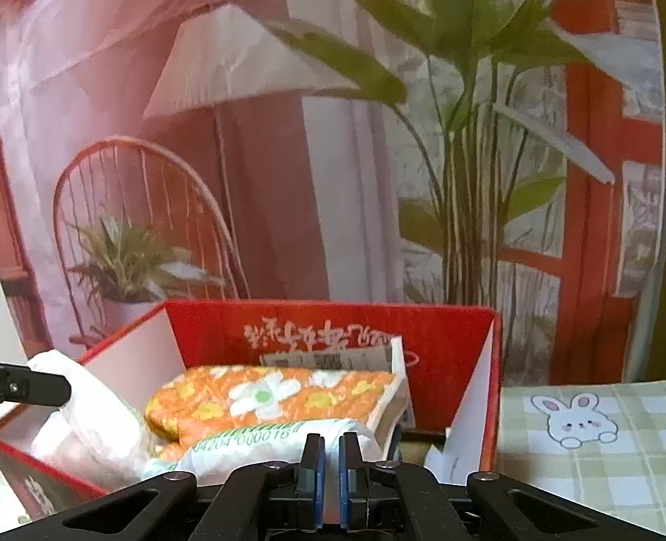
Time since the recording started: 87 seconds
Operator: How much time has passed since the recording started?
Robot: 87 seconds have passed since the recording started.
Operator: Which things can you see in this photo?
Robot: There is an open red box holding an orange floral item and white plastic packaging, a black gripper, a green and white checked cloth, and a backdrop showing a lamp, a chair and plants.
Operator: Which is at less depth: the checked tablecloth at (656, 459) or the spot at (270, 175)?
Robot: checked tablecloth at (656, 459)
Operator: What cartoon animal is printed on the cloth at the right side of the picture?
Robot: It is a white bunny with pink cheeks.
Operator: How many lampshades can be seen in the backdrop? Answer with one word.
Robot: One
